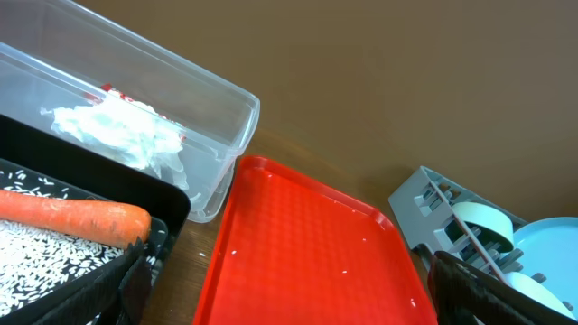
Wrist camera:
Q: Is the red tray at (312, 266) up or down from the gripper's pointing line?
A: In the gripper's own frame, pointing straight at the red tray at (312, 266) requires the gripper to move down.
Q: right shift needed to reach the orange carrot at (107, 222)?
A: No.
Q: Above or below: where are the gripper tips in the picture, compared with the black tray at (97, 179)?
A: The gripper tips appear below the black tray at (97, 179) in the picture.
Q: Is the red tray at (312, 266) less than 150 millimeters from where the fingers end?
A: No.
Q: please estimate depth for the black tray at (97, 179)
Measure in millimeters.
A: The black tray at (97, 179) sits about 281 millimeters away.
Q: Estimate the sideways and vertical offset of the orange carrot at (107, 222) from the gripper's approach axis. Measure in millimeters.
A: In the gripper's frame, pointing the fingers straight at the orange carrot at (107, 222) calls for a shift of 147 millimeters left and 75 millimeters down.
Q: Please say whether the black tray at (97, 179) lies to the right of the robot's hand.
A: No.
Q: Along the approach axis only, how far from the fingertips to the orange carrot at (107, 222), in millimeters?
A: 120 millimeters along the approach axis.
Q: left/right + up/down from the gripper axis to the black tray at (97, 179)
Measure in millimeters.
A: Aligning the claw with the black tray at (97, 179) in the gripper's frame takes 186 millimeters left and 65 millimeters down.
